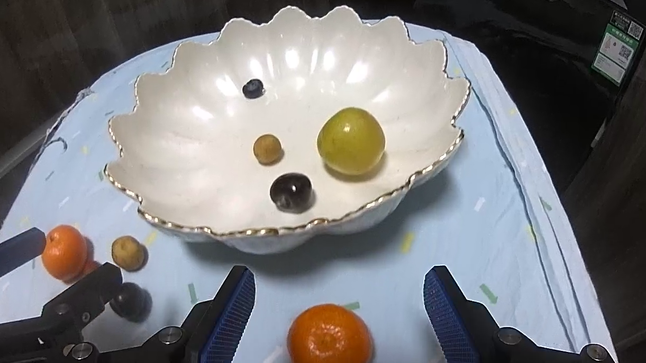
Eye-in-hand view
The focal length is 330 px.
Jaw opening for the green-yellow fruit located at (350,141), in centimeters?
4.6 cm
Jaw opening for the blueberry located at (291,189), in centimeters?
2.9 cm
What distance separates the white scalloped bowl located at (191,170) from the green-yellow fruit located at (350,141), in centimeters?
13.9 cm
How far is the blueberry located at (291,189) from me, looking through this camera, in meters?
0.216 m
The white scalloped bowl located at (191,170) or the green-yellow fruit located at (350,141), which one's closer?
the green-yellow fruit
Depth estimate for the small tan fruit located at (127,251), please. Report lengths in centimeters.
19.6 cm
